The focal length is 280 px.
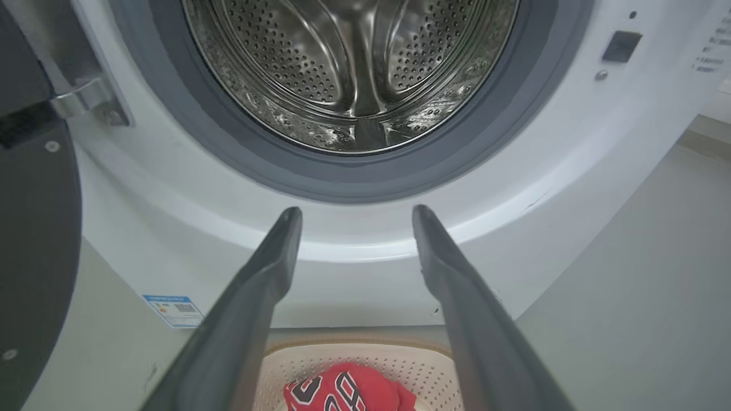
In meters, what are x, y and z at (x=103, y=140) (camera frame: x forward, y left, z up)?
(0.245, 0.232, 0.052)

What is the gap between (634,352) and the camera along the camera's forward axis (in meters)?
0.493

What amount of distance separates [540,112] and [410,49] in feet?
1.338

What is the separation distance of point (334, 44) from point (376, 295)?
1.547ft

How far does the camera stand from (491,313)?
64 millimetres

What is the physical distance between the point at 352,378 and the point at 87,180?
1.207ft

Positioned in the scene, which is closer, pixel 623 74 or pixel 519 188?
pixel 623 74

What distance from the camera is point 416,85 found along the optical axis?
23.90 inches

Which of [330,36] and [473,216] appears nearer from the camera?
[473,216]

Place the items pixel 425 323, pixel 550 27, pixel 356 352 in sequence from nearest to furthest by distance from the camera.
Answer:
pixel 550 27 < pixel 356 352 < pixel 425 323

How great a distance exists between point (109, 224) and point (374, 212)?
0.945 feet

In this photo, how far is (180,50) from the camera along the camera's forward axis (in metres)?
0.228

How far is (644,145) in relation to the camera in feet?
0.812

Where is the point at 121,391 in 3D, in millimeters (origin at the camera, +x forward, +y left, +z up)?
(430, 384, -309)

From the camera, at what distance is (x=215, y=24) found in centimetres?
49.8

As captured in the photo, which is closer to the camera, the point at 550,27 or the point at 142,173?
the point at 550,27

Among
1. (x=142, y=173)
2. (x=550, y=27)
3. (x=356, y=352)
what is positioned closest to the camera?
(x=550, y=27)

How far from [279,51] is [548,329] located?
75.7 centimetres

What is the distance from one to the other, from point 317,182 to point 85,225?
10.11 inches

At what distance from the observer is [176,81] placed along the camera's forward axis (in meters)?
0.222

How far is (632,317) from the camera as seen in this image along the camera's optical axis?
545 millimetres

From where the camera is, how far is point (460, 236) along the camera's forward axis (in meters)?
0.336

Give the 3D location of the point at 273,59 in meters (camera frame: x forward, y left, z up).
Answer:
(0.578, 0.185, 0.286)
